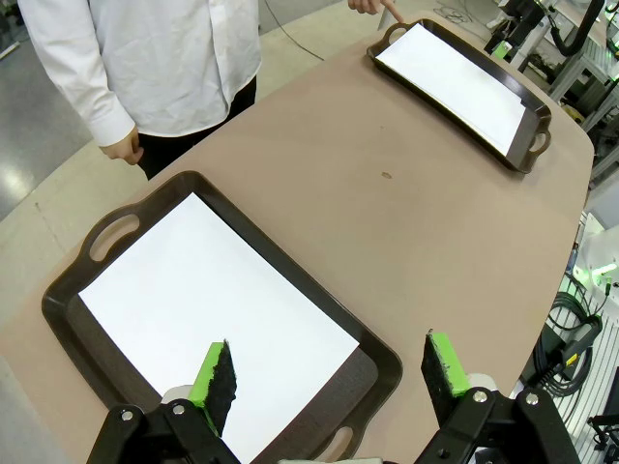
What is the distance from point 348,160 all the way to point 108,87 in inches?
16.69

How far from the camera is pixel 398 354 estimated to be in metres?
0.425

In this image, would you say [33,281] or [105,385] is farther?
[33,281]

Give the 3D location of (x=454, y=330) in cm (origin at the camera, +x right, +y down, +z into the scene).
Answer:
(20.2, 13.0, 44.8)

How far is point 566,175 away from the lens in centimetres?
61.4

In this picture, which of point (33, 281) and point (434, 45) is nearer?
point (434, 45)

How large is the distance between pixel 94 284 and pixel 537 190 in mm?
755

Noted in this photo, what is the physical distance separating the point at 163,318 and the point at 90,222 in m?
1.138

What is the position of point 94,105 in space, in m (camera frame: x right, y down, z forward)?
(-0.342, -0.208, 0.460)

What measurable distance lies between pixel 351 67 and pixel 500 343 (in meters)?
0.548

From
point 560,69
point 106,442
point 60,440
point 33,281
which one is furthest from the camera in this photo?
point 560,69

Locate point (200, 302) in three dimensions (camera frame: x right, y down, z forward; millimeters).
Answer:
(-131, 79, 406)

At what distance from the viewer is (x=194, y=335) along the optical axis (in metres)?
0.389

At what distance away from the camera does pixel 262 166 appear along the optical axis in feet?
1.637

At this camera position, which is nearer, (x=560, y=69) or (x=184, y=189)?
(x=184, y=189)

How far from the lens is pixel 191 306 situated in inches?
15.80

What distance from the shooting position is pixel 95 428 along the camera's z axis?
32.8 cm

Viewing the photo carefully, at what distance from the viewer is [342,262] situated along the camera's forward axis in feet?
1.513

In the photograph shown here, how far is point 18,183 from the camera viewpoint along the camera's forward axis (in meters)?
1.252

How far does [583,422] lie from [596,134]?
2006mm

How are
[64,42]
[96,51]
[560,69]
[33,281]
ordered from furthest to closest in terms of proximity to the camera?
[560,69]
[33,281]
[96,51]
[64,42]

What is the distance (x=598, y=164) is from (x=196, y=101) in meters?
2.028

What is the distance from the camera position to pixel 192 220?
1.455 feet
